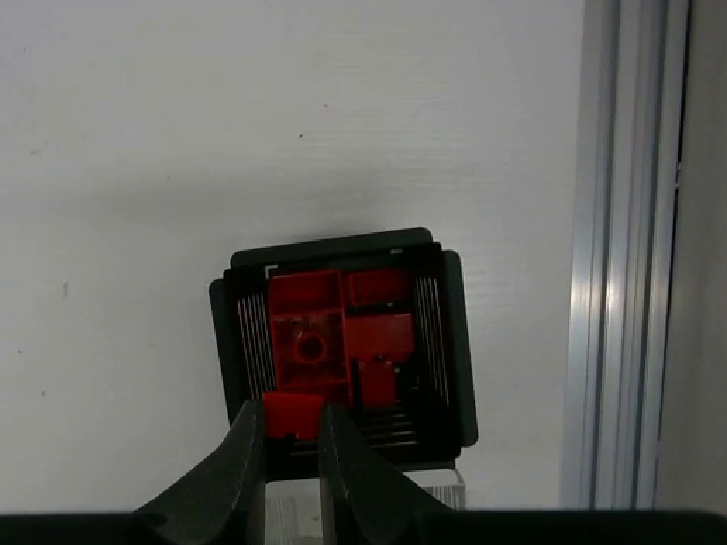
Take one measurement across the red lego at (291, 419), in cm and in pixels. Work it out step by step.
Physical span ≈ 1.2 cm
Opposite edges: (290, 435), (293, 393)
Span in the image = √((293 - 290)² + (435 - 393)²) = 42 px
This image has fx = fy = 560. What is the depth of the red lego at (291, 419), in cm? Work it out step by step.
Depth = focal length × physical span / span in the image = 560 × 1.2 / 42 = 16.0 cm
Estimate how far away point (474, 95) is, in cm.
27.9
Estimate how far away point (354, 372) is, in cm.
25.4
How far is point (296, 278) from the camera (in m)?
0.238
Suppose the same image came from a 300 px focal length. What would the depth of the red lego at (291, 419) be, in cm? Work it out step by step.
Depth = focal length × physical span / span in the image = 300 × 1.2 / 42 = 8.6 cm
